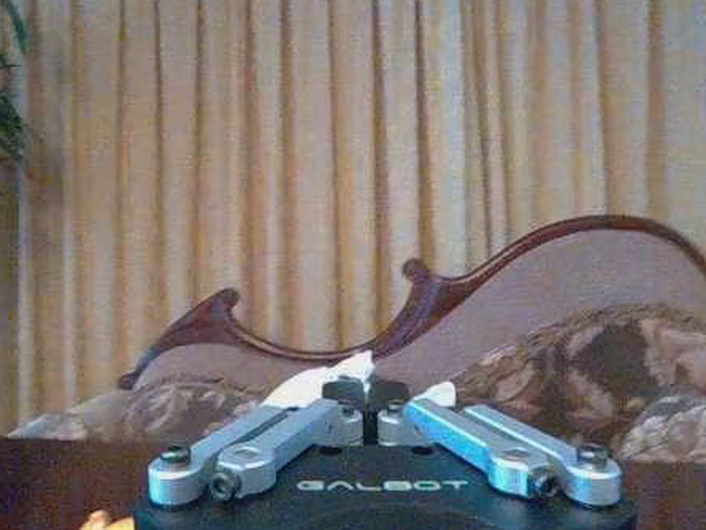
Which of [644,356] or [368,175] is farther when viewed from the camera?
[368,175]

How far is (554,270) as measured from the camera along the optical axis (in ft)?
5.534

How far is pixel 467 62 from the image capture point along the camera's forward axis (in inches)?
87.84

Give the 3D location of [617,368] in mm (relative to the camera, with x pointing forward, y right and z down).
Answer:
(1408, 591, 232)

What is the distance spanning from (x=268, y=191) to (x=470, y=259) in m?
0.797

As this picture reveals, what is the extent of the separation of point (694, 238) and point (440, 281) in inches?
39.90

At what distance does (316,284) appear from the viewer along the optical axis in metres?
2.354

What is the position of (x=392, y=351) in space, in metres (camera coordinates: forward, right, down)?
(1.778, 0.112, 0.245)

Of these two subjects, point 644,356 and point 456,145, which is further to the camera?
point 456,145

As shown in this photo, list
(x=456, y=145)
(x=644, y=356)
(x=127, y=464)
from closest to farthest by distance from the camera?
(x=127, y=464)
(x=644, y=356)
(x=456, y=145)

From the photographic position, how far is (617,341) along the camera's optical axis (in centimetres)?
142.1

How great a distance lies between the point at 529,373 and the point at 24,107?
2.259 m

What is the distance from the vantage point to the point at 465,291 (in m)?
1.772

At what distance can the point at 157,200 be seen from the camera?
8.037ft

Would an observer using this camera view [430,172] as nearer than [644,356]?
No

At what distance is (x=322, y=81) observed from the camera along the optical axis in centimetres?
233.5

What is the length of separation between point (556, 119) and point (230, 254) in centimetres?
130.9

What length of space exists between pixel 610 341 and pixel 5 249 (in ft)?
7.636

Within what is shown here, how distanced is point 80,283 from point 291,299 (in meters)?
0.884

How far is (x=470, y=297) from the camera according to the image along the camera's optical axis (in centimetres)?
175.5

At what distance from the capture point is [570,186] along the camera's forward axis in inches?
88.86

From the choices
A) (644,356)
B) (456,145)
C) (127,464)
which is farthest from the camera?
(456,145)

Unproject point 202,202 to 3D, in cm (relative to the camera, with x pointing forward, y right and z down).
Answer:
(241.8, -59.1, -24.7)
